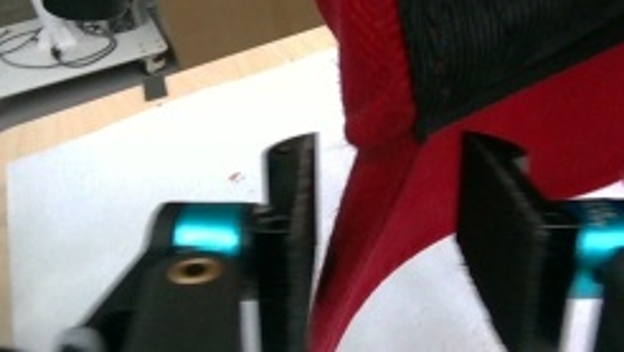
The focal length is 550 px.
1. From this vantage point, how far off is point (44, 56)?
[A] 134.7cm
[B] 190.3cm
B
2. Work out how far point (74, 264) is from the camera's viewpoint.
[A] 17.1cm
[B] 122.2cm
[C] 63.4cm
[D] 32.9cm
D
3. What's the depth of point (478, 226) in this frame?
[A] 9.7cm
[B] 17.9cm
A
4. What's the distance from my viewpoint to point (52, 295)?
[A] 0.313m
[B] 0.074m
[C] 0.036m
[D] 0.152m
A
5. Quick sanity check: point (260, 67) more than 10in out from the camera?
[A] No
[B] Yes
B
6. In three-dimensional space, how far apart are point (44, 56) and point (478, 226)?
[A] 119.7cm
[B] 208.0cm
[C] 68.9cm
B
